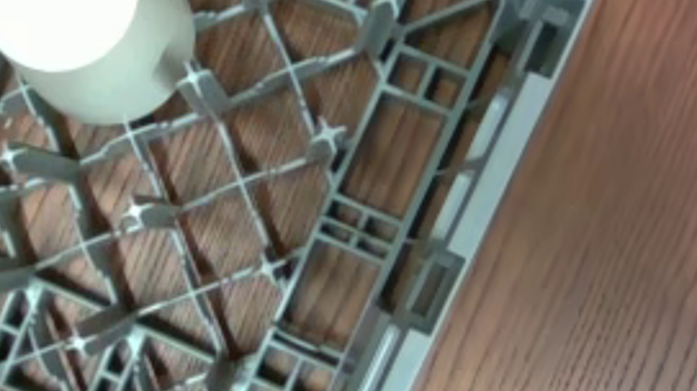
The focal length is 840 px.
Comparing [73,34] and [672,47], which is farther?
[672,47]

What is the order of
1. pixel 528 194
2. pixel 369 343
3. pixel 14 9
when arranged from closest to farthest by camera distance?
pixel 14 9, pixel 369 343, pixel 528 194

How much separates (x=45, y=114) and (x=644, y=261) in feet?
0.915

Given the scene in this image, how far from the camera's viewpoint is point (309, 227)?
39.1 centimetres

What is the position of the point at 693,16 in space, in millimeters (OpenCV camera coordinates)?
(147, -77, 407)

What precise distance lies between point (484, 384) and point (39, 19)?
25.3 cm

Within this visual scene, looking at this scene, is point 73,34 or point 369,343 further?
point 369,343

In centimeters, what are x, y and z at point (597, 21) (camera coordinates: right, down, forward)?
(10.7, -7.6, 40.4)

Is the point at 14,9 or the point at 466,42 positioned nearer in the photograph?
the point at 14,9

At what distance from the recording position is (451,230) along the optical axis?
302mm

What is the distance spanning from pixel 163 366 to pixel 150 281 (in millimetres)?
40

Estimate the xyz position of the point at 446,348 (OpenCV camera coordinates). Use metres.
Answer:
(0.043, 0.071, 0.396)

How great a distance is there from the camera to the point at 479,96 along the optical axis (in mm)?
398

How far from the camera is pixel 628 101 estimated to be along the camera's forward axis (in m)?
0.404

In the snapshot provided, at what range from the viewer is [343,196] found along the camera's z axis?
0.387m

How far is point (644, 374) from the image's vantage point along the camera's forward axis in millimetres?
401

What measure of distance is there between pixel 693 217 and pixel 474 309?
103 mm

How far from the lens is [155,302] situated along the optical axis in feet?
1.256

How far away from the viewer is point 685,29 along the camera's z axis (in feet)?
1.334

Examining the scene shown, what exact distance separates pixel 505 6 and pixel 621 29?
0.053 m

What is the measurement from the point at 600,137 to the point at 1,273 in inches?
10.95

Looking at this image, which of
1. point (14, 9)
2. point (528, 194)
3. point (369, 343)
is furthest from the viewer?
point (528, 194)

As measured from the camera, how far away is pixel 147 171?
1.261 ft
